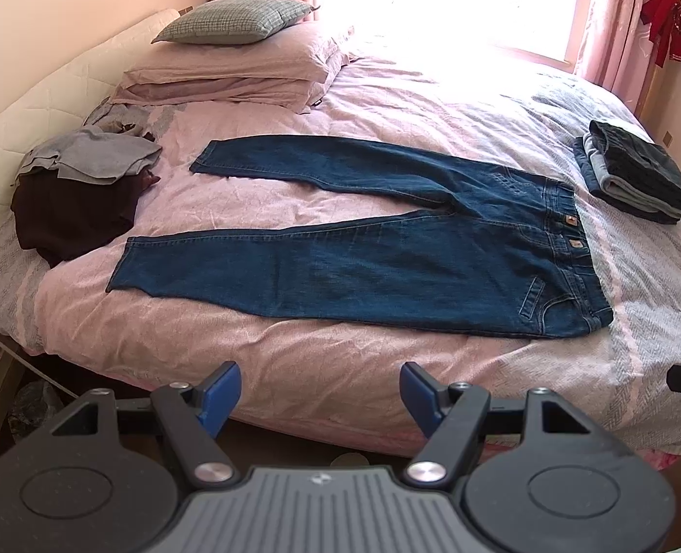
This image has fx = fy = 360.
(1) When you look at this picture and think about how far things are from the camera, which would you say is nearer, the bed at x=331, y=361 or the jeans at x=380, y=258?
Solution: The bed
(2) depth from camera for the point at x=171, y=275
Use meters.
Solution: Around 0.544 meters
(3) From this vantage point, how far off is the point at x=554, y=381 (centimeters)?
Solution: Around 42.8 centimeters
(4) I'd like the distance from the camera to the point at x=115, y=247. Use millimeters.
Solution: Around 598 millimeters
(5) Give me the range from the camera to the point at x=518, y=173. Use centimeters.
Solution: Around 71.8 centimeters
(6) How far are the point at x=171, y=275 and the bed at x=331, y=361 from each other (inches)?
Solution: Around 11.7 inches
